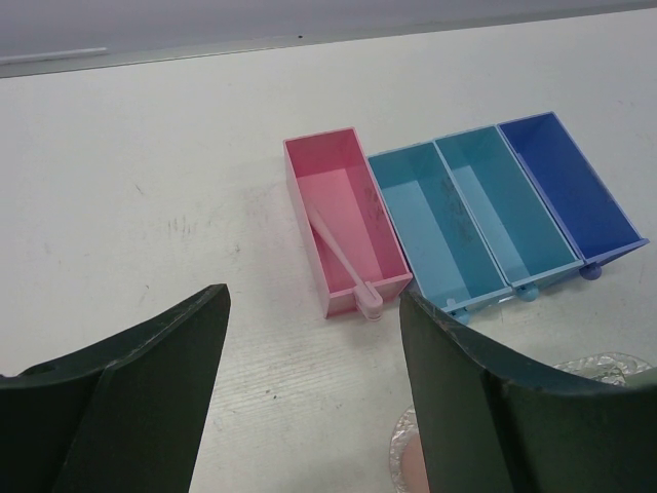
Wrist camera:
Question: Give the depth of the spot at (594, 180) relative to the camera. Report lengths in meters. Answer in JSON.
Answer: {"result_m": 0.407}

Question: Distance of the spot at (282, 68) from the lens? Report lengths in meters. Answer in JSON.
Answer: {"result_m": 0.528}

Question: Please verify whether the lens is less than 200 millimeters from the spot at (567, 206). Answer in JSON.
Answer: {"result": false}

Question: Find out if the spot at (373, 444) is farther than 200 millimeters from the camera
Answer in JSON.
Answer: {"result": true}

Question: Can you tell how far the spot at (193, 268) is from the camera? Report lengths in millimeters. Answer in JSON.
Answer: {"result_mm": 412}

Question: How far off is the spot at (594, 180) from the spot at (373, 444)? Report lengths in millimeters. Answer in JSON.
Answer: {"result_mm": 340}

